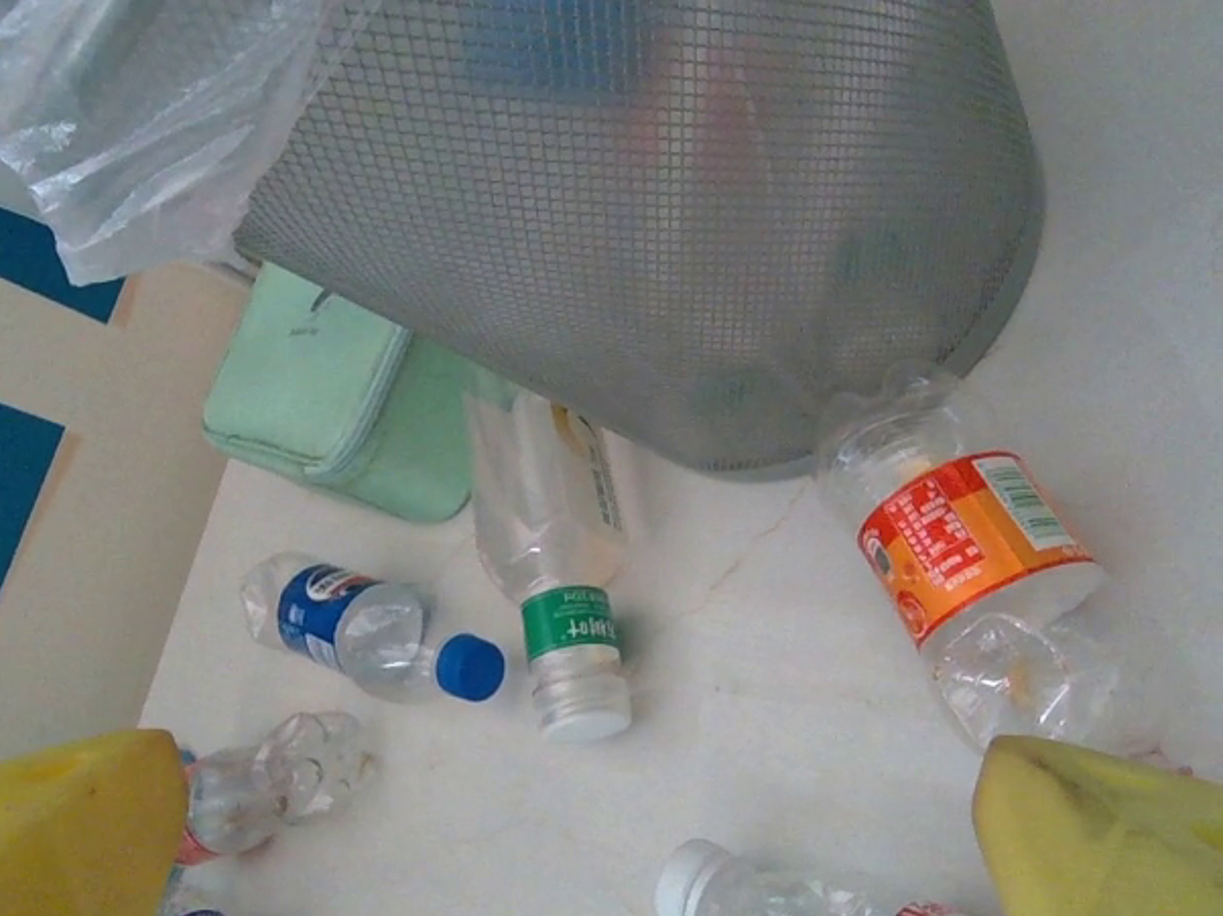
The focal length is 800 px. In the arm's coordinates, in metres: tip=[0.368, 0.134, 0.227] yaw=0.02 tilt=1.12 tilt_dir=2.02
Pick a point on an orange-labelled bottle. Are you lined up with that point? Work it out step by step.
Orange-labelled bottle: at (980, 559)
Where the gripper would land, going straight down: (1047, 859)
Gap right in the image ≈ 0.014 m (measured parallel to the ground, though from here the point appears left of the landing spot)
Gap up in the image ≈ 0.074 m
Image right, in the arm's axes = (cos(yaw), sin(yaw)) = (cos(0.02), sin(0.02)) = (1.000, 0.020)
Image up, in the arm's axes = (-sin(yaw), cos(yaw)) = (-0.020, 1.000)
Move = gap right × image right + gap up × image up = 0.014 × (1.000, 0.020) + 0.074 × (-0.020, 1.000) = (0.013, 0.074) m
Target = tip + move = (0.368, 0.134) + (0.013, 0.074) = (0.381, 0.208) m
Length of the move = √(0.013² + 0.074²) = 0.075 m
Lined up (within 0.02 m)? 0.075 ≥ 0.02, so no
